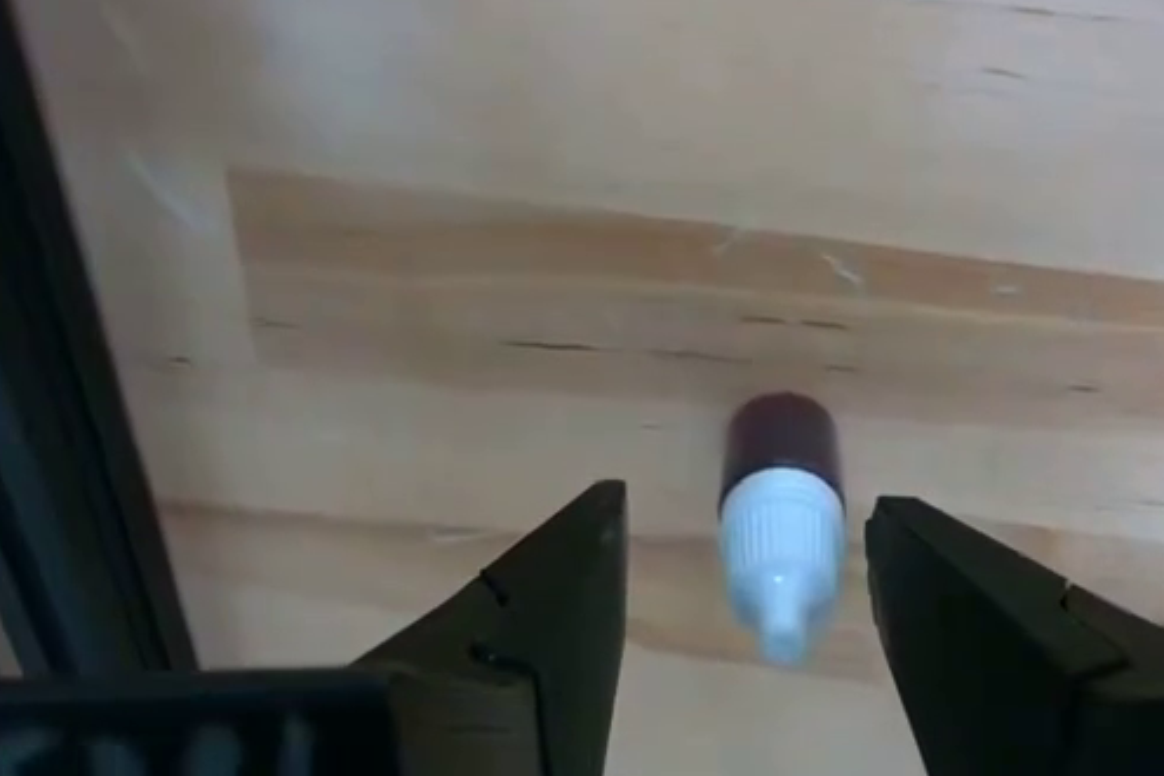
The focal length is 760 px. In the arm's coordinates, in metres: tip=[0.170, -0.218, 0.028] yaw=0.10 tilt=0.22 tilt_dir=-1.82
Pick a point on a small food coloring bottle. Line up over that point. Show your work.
Small food coloring bottle: at (774, 509)
Going straight down, the gripper lands at: (756, 478)
Gap right in the picture: about 0.003 m
Gap up in the picture: about -0.002 m
Picture right, in the arm's axes = (cos(yaw), sin(yaw)) = (cos(0.10), sin(0.10)) = (0.995, 0.100)
Picture up, in the arm's axes = (-sin(yaw), cos(yaw)) = (-0.100, 0.995)
Move = gap right * picture right + gap up * picture up = 0.003 * (0.995, 0.100) + (-0.002) * (-0.100, 0.995) = (0.003, -0.002) m
Target = tip + move = (0.170, -0.218) + (0.003, -0.002) = (0.173, -0.220) m
Length of the move = sqrt(0.003^2 + (-0.002)^2) = 0.004 m
Lined up already (within 0.02 m)? 0.004 < 0.02, so yes
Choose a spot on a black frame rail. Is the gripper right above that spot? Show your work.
Black frame rail: at (24, 379)
Going straight down, the gripper lands at: (756, 478)
Gap right in the picture: about -0.125 m
Gap up in the picture: about 0.008 m
Picture right, in the arm's axes = (cos(yaw), sin(yaw)) = (cos(0.10), sin(0.10)) = (0.995, 0.100)
Picture up, in the arm's axes = (-sin(yaw), cos(yaw)) = (-0.100, 0.995)
Move = gap right * picture right + gap up * picture up = -0.125 * (0.995, 0.100) + 0.008 * (-0.100, 0.995) = (-0.125, -0.005) m
Target = tip + move = (0.170, -0.218) + (-0.125, -0.005) = (0.045, -0.223) m
Length of the move = sqrt((-0.125)^2 + (-0.005)^2) = 0.125 m
Lined up (within 0.02 m)? 0.125 >= 0.02, so no
